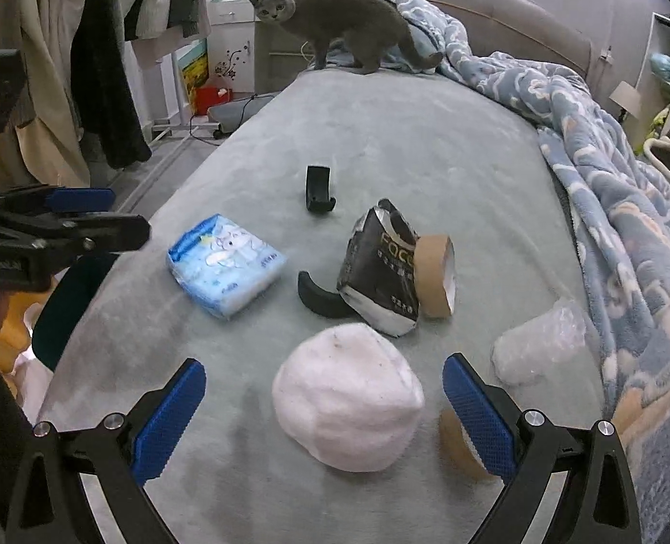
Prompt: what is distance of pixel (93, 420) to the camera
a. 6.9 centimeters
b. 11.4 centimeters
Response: b

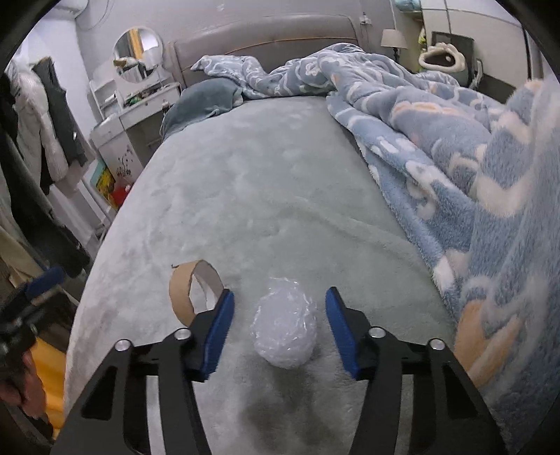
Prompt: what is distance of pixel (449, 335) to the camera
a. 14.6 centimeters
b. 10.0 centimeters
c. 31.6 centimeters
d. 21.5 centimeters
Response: b

